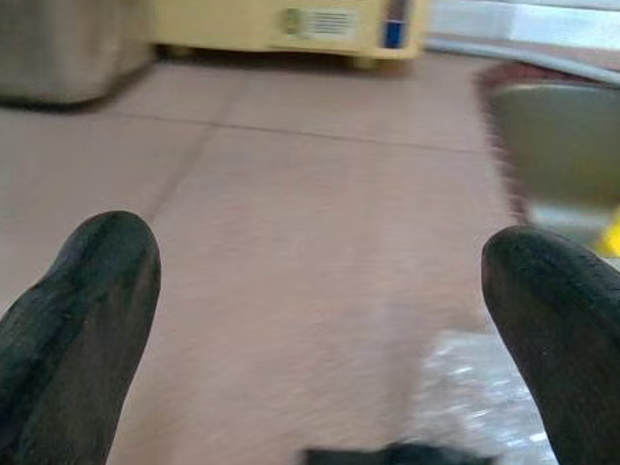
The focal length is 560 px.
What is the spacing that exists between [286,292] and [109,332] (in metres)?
0.159

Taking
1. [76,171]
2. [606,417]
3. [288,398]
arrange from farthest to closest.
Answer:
[76,171], [288,398], [606,417]

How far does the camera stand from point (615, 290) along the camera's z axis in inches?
2.99

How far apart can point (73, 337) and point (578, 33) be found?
0.605m

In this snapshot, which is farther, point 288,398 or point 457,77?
point 457,77

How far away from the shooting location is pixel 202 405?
18.6 cm

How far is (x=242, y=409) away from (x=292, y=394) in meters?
0.018

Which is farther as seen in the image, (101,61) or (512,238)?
(101,61)

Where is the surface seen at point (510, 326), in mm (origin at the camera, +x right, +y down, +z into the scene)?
(34, 16, 95)

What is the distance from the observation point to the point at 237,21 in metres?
0.414

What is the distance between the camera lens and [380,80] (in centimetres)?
44.7

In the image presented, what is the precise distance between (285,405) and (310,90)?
0.946 feet

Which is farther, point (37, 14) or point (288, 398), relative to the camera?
point (37, 14)

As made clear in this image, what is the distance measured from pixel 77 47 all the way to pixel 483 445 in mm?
318

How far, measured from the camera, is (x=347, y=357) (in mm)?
206

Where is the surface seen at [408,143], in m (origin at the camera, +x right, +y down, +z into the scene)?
(0.064, -0.057, 0.361)

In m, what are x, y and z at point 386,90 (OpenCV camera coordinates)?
(0.060, -0.110, 0.432)

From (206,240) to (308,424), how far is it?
0.110 m

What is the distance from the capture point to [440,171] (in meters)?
0.334

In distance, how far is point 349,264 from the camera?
25.2 cm

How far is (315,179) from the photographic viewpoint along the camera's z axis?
0.314 meters

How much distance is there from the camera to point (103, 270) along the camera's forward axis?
8.0 centimetres

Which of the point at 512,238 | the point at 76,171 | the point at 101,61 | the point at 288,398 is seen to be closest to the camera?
the point at 512,238
